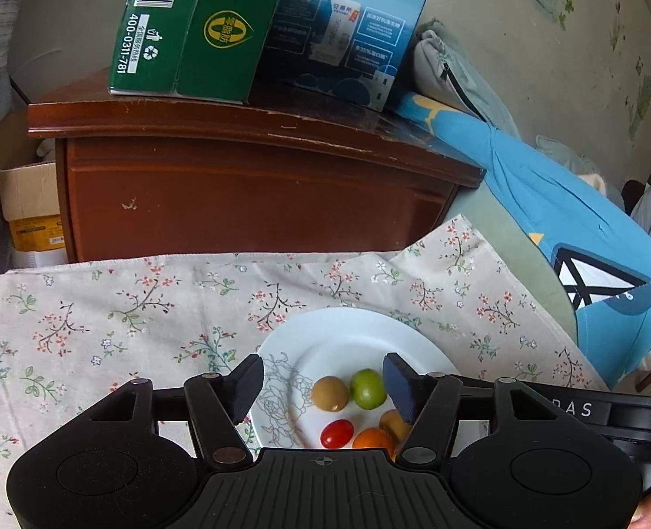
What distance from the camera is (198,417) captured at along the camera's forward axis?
74 millimetres

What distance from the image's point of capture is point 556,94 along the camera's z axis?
0.81 m

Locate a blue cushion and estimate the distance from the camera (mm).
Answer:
(563, 226), 281 mm

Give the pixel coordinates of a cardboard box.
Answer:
(29, 200)

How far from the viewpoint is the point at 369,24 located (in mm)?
395

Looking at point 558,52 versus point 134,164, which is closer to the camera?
point 134,164

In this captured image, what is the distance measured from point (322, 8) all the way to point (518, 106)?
73.5 cm

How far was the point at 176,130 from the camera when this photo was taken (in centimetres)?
21.2

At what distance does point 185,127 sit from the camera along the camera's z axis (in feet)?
0.70

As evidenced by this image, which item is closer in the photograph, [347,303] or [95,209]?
[95,209]

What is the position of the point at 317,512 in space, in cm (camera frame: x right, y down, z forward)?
(-0.1, 4.1, 4.2)

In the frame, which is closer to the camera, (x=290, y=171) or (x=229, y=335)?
(x=229, y=335)

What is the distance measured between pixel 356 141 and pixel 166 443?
276mm

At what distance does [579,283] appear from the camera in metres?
0.26

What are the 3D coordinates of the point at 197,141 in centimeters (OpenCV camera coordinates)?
(-10.4, -10.2, 23.7)

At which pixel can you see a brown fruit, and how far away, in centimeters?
(331, 393), 22.5 centimeters

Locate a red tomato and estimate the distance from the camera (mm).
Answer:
(336, 433), 202 mm

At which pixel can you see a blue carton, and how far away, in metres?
(346, 39), 0.412 metres

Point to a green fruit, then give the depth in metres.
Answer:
(369, 389), 0.232 metres

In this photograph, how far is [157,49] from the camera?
0.564 ft

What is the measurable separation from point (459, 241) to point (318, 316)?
0.657 feet

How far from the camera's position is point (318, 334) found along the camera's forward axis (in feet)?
0.94

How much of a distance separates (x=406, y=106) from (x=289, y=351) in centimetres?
45.6
